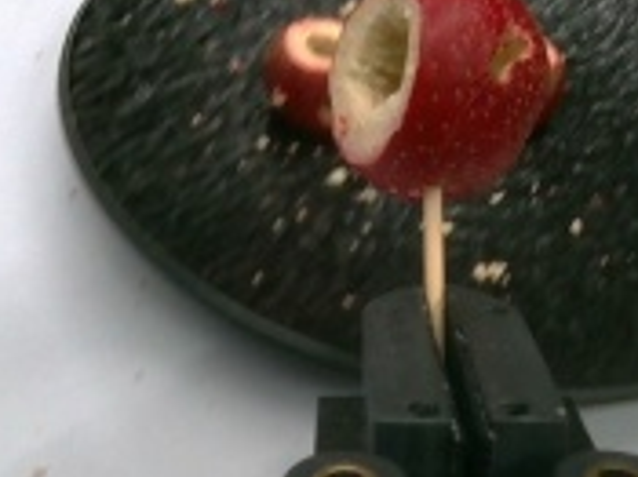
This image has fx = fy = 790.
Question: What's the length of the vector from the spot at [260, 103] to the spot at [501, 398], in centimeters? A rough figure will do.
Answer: Roughly 16 cm

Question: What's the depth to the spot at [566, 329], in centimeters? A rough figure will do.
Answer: Roughly 17 cm

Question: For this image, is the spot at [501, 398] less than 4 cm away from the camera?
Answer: No

